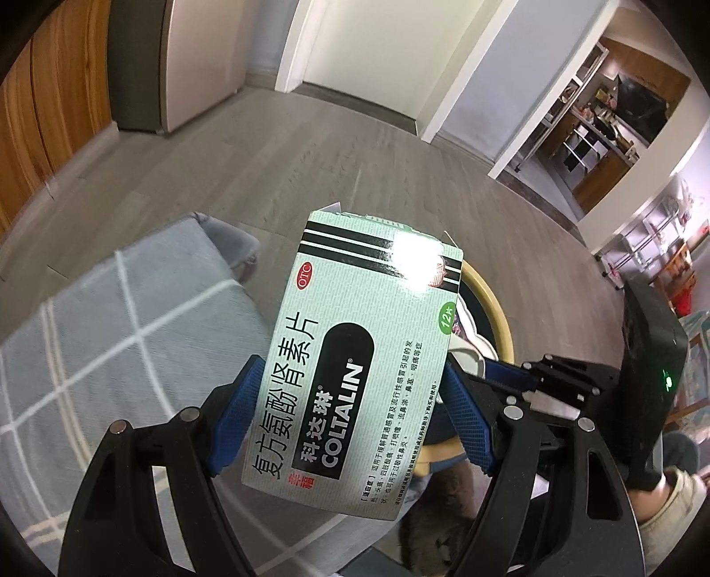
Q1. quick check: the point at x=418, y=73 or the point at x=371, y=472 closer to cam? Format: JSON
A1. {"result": "point at x=371, y=472"}

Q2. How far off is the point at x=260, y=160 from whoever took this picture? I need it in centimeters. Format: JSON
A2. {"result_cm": 71.0}

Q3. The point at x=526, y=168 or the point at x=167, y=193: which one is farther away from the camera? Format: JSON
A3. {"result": "point at x=526, y=168"}

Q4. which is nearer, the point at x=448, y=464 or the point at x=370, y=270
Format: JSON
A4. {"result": "point at x=370, y=270"}

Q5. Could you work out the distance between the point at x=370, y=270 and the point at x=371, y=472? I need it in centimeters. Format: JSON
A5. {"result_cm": 8.1}

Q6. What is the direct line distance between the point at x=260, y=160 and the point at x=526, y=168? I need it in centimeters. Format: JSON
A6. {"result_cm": 206.4}

